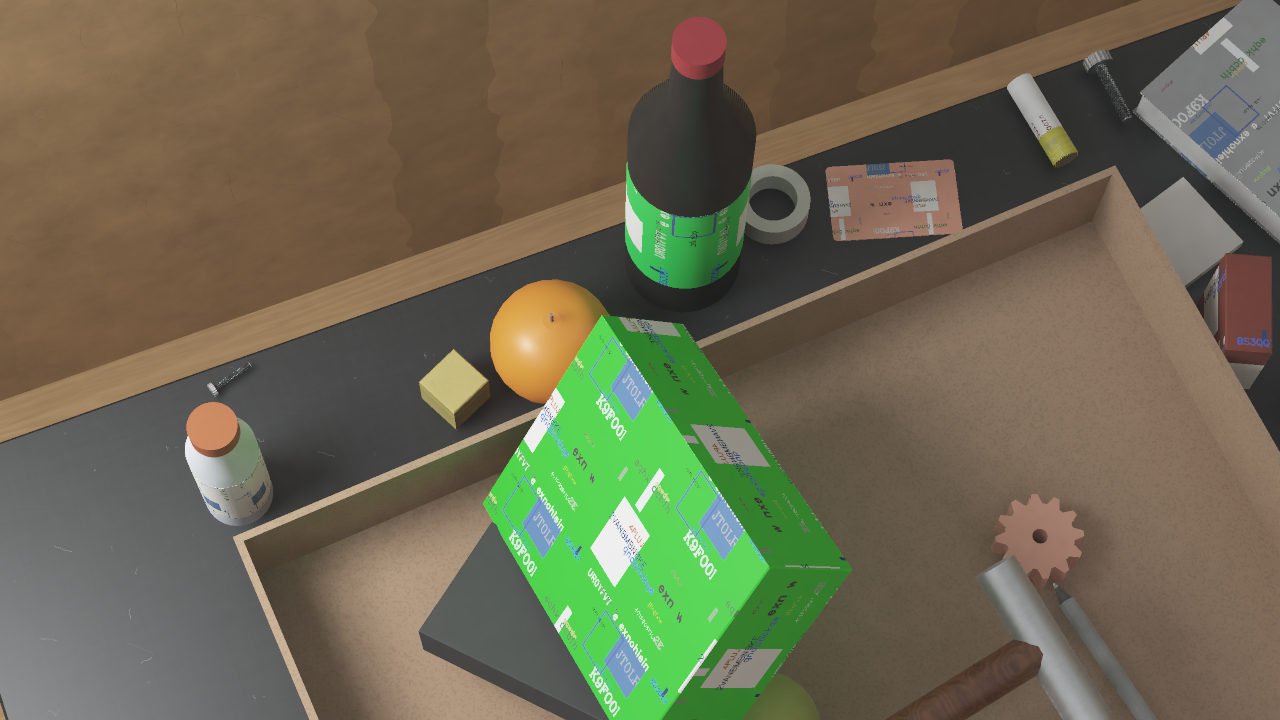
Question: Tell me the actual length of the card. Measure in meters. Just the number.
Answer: 0.09

